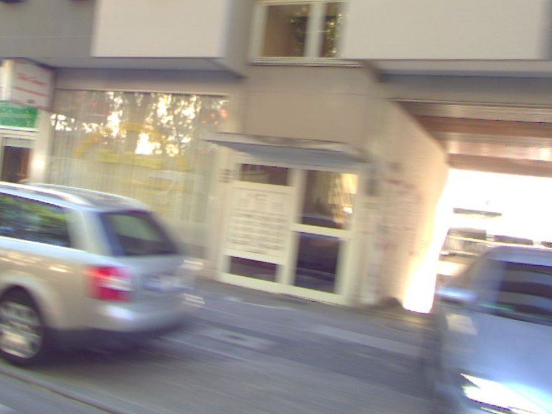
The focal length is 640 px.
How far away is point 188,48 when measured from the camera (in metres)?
10.0

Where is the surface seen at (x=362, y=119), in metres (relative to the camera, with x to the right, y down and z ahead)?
(1.32, -1.34, 10.68)

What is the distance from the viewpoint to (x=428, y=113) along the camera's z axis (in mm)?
11336

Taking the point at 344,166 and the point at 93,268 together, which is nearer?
the point at 93,268

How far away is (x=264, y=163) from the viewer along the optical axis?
11.2m

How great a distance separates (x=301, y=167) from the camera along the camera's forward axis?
10964 millimetres

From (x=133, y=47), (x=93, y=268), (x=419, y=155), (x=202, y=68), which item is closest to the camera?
(x=93, y=268)

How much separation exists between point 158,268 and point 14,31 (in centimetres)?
800

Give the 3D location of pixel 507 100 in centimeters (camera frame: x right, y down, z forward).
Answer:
(320, -147, 999)

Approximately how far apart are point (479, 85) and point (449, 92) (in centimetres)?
41

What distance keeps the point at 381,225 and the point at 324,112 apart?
6.46 ft

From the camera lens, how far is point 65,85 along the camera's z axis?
12.7m

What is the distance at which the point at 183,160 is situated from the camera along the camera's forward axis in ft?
38.6

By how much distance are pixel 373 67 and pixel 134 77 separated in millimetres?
4662

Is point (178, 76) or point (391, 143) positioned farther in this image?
point (178, 76)

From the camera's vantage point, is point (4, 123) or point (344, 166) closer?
point (344, 166)

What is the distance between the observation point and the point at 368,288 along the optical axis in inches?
417

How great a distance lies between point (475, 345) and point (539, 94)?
609 cm

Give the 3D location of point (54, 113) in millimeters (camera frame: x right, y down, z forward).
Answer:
(-4581, -1885, 12805)

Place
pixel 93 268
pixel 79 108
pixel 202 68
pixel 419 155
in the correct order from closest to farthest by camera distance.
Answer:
pixel 93 268, pixel 202 68, pixel 79 108, pixel 419 155

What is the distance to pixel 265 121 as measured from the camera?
11.2 metres

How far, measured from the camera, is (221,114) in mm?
11561

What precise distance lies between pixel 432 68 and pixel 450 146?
622cm
